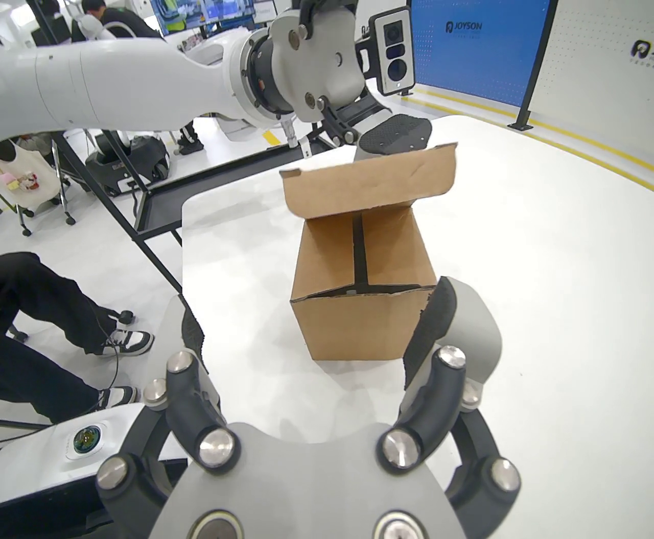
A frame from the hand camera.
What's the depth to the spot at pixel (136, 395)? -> Roughly 87.3 cm
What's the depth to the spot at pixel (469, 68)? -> Roughly 195.4 cm
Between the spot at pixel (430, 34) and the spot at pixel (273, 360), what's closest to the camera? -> The spot at pixel (273, 360)
